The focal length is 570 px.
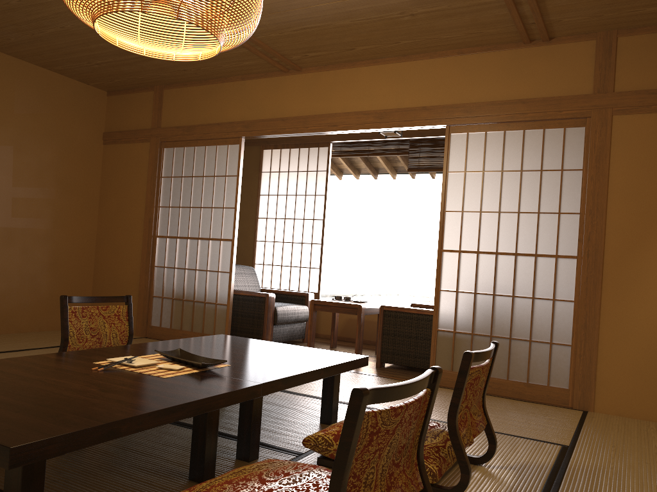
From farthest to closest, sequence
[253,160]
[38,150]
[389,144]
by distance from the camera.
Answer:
[253,160], [389,144], [38,150]

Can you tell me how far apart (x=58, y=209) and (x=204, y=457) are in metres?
4.32

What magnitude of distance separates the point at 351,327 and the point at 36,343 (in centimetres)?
315

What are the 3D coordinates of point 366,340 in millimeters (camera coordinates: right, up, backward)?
(415, -921, -6294)

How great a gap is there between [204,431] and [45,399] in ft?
1.87

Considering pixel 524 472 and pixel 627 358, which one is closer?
pixel 524 472

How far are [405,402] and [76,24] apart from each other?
4081 millimetres

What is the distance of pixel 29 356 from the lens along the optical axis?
7.79ft

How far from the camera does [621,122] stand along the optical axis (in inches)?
145

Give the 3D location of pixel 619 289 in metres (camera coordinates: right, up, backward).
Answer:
(1.87, -0.20, -3.65)

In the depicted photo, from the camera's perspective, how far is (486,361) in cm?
232

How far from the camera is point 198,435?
2.08m

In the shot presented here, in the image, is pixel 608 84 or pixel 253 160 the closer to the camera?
pixel 608 84

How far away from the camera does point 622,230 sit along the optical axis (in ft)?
12.0

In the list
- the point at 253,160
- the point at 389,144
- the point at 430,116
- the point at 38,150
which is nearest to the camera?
the point at 430,116

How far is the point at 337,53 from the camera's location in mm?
4474

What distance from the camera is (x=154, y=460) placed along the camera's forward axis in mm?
2260

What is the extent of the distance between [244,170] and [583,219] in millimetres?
4492

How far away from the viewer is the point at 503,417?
3.37 meters

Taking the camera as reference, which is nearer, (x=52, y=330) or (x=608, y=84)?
(x=608, y=84)

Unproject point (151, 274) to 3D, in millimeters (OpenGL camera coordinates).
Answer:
(-1741, -169, -5604)

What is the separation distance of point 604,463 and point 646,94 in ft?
7.69

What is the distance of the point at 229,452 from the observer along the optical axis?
7.94 feet
